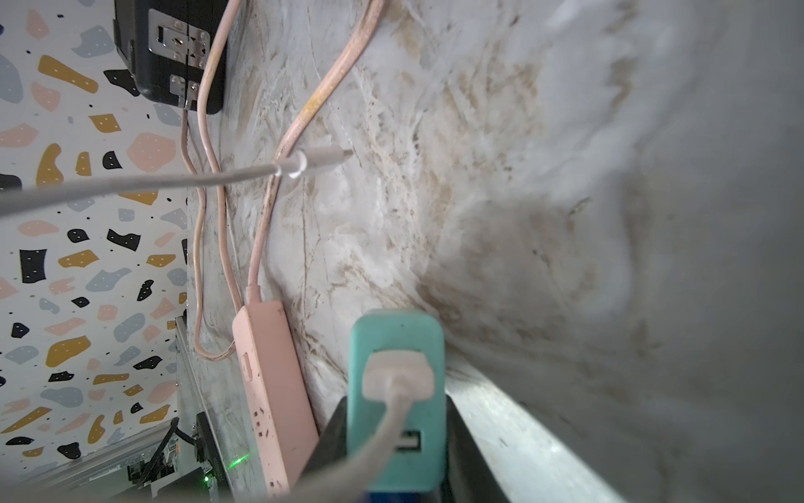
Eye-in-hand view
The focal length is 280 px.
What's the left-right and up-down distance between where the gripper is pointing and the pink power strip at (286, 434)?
Shift 2.8 inches left and 3.6 inches down.
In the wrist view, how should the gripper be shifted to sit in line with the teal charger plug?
Move the gripper 0.1 inches left and 1.2 inches up.
